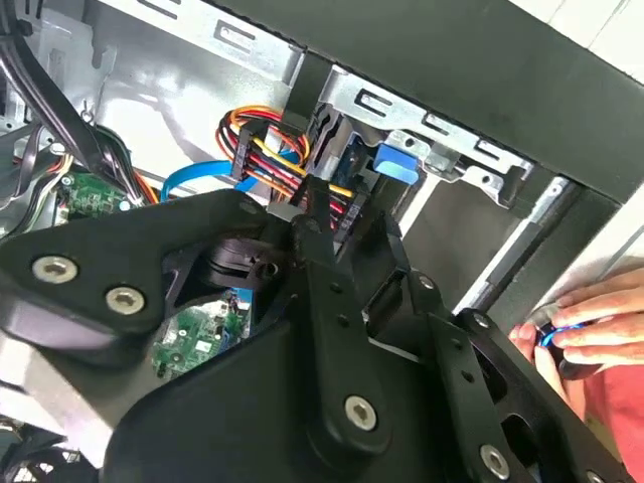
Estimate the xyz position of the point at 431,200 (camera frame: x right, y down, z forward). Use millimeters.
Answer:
(77, -27, 278)

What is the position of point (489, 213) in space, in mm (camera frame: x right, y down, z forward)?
(85, -13, 199)

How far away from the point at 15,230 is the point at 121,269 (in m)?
0.305

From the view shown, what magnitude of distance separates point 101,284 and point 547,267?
6.37 inches

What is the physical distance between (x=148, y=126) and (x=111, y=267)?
0.843 feet

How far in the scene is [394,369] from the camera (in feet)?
0.278

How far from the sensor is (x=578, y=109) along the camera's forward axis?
0.132m

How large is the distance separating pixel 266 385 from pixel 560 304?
1.384 ft

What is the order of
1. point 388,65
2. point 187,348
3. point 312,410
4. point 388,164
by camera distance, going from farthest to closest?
point 187,348, point 388,164, point 388,65, point 312,410

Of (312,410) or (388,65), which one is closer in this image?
(312,410)

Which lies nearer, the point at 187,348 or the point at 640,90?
the point at 640,90

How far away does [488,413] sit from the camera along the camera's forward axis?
76 mm

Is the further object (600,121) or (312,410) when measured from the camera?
(600,121)

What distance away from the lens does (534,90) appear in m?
0.128

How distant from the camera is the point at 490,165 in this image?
0.477 feet

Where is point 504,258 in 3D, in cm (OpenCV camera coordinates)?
(7.7, 0.8, 16.7)

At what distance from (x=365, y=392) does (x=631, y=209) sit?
1.338ft

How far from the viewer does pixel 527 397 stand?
0.094m

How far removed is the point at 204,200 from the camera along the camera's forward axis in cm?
10.2

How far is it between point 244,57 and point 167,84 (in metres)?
0.188

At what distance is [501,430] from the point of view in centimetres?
7.3

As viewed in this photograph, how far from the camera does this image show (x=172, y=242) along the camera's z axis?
0.083 meters

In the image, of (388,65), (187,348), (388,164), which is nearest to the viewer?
(388,65)
